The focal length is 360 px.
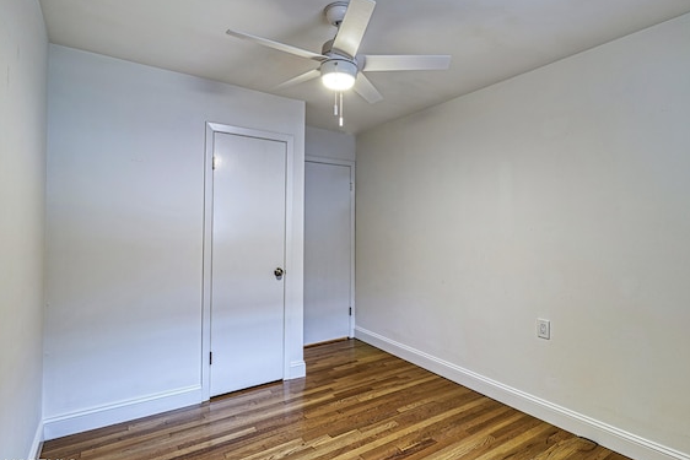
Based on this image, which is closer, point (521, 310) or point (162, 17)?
point (162, 17)

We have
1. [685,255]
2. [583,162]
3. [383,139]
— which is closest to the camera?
[685,255]

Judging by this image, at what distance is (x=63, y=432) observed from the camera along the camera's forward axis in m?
2.29

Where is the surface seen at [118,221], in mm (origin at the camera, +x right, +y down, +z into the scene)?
(-1526, -59, 2450)

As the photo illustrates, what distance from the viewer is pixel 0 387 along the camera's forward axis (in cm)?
133

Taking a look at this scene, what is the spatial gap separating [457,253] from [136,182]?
255 centimetres

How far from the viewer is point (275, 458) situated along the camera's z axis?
2.07m

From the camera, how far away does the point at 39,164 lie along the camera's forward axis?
2.04m

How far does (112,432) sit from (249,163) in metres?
2.08

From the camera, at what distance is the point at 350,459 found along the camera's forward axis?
2.07 metres

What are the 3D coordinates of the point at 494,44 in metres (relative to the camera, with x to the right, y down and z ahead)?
(0.92, -1.14, 2.21)

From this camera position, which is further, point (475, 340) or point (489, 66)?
point (475, 340)

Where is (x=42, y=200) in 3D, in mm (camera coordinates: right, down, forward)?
(-1769, -173, 2129)

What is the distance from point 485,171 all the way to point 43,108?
9.84 ft

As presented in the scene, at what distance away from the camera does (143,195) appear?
253 cm

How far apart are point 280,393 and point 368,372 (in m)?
0.85

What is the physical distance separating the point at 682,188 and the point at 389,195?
238 centimetres

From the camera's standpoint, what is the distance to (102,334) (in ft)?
7.89

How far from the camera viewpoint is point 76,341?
2.33 meters

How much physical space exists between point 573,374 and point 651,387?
0.40 m

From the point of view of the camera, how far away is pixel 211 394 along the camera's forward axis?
281 cm

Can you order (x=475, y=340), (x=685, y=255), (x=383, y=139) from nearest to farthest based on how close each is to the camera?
1. (x=685, y=255)
2. (x=475, y=340)
3. (x=383, y=139)

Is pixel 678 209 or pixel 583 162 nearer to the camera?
pixel 678 209
